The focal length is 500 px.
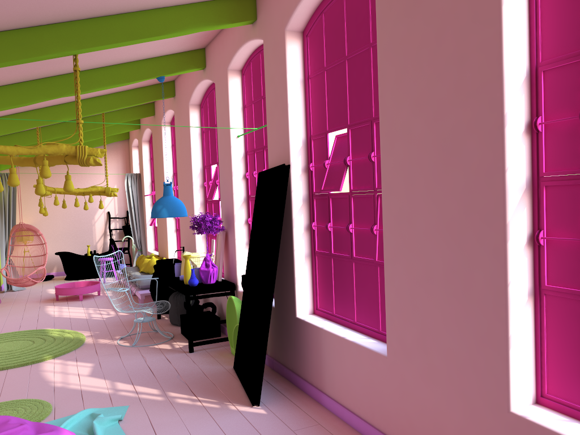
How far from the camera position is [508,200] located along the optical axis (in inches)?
103

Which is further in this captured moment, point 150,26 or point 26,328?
point 26,328

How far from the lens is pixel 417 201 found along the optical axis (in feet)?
10.7

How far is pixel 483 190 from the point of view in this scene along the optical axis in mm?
2741

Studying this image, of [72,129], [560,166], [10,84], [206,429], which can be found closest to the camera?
[560,166]

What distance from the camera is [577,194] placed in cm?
248

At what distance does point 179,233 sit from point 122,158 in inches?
213

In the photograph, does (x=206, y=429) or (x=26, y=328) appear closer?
(x=206, y=429)

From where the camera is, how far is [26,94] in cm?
634

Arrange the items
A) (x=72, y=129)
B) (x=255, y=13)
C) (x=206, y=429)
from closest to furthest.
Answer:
(x=206, y=429)
(x=255, y=13)
(x=72, y=129)

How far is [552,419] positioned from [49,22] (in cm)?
497

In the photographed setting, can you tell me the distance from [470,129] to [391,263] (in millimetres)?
1124

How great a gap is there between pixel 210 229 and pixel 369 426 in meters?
3.49

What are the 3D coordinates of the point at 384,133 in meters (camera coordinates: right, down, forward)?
(0.66, -0.63, 3.52)

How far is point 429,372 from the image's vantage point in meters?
3.24

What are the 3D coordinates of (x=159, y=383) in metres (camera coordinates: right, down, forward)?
(-1.37, 1.69, 5.28)

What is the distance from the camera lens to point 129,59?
671 centimetres

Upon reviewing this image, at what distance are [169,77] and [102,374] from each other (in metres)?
5.21

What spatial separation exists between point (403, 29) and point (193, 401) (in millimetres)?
3701

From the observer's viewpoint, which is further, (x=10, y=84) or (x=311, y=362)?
(x=10, y=84)

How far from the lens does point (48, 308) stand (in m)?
9.50

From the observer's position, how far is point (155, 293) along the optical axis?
8.50 metres

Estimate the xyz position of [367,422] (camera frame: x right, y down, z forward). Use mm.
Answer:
(605, 1557, 3930)
